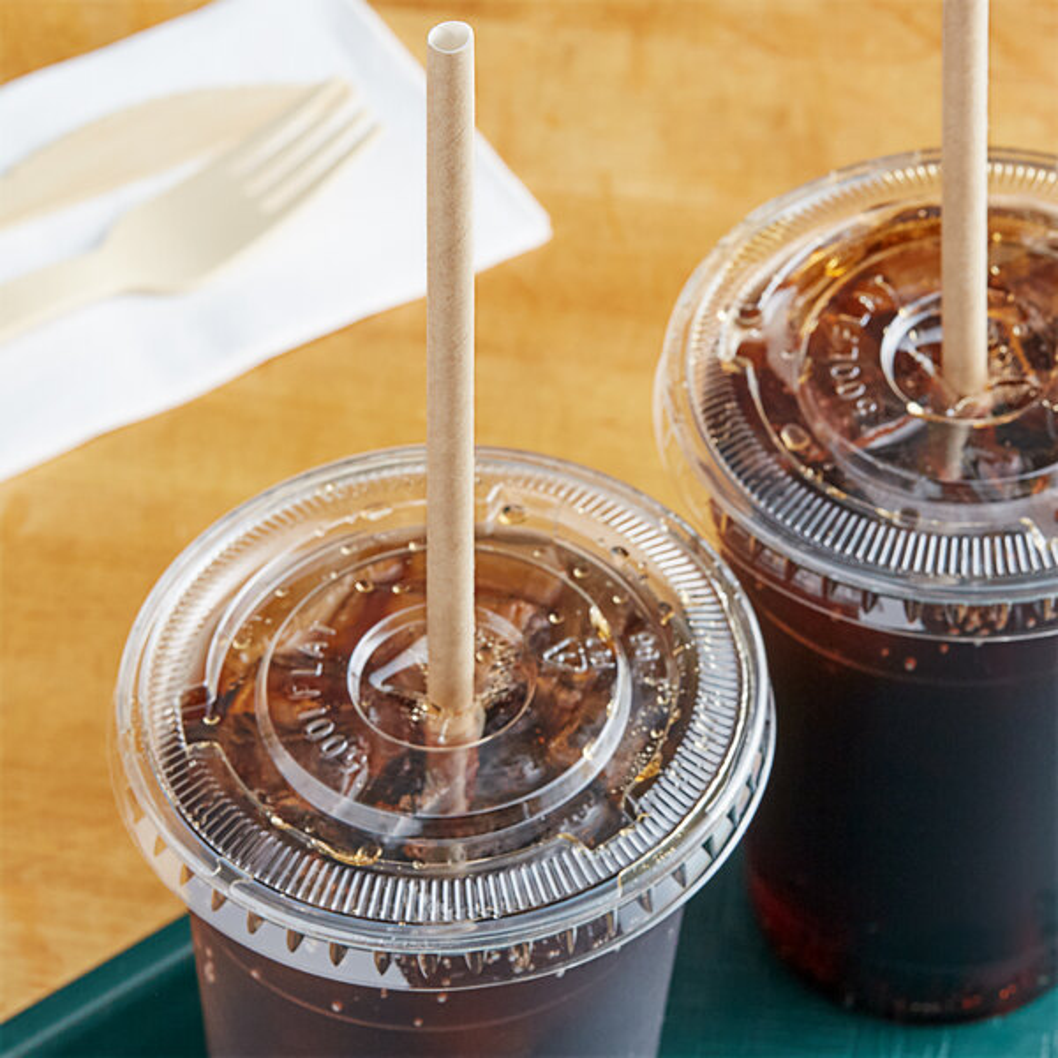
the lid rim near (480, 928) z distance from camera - 37.7 cm.
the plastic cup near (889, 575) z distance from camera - 42.8 cm.
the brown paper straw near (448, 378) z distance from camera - 36.4 cm.
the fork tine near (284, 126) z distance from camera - 61.6 cm.
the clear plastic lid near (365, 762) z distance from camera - 40.1 cm.
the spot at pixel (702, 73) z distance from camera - 66.0 cm.
